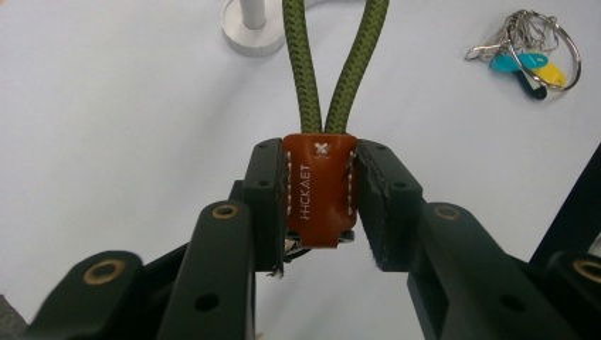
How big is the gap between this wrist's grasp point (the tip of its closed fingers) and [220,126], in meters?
0.177

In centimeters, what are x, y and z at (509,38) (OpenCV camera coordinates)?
(19.7, -12.4, 28.8)

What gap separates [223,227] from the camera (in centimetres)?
6.9

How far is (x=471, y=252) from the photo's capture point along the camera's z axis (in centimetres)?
6.2

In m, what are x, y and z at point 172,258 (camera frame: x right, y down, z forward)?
(-0.030, 0.021, 0.072)

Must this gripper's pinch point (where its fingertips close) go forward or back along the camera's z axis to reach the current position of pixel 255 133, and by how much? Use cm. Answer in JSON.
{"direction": "forward", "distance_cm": 15.9}

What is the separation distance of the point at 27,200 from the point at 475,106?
394 mm

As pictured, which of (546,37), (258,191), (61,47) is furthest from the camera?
(546,37)

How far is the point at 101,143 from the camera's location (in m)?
0.254

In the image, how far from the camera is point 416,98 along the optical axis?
285mm

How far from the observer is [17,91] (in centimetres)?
25.6

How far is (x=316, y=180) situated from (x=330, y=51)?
22.0cm

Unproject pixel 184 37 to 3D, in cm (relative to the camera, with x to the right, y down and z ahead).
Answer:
(-10.4, -12.0, 27.6)

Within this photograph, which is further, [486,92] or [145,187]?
[486,92]

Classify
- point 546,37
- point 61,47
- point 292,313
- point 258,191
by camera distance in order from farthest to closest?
point 546,37 → point 61,47 → point 292,313 → point 258,191

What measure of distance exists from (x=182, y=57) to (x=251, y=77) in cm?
6.4

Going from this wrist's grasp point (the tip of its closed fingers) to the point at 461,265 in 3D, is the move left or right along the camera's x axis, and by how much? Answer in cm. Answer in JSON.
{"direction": "right", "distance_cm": 2.6}

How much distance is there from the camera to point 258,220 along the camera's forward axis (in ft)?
0.258

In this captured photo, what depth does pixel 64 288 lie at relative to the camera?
0.178ft

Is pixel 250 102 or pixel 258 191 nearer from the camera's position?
pixel 258 191

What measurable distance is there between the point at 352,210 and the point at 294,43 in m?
0.059

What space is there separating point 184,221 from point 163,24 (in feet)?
0.584

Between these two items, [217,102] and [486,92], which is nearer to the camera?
[217,102]

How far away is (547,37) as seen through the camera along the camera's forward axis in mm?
305

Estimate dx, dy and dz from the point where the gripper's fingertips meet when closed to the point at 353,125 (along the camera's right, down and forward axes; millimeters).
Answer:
(43, -36, 168)

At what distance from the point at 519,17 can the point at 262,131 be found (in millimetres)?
269

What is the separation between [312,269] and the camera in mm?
252
